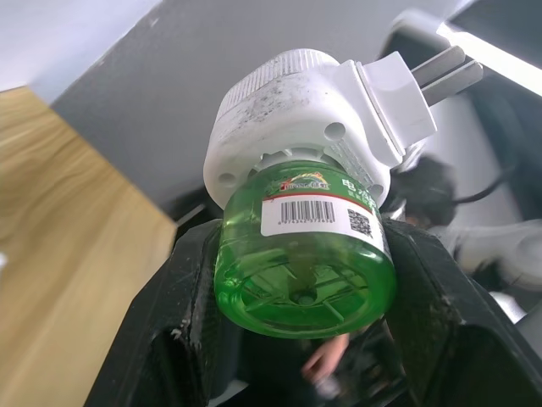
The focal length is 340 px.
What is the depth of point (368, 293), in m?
0.073
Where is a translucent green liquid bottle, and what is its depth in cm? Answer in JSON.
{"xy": [303, 270], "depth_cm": 6.8}
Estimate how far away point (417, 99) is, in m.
0.098
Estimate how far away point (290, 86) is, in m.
0.097
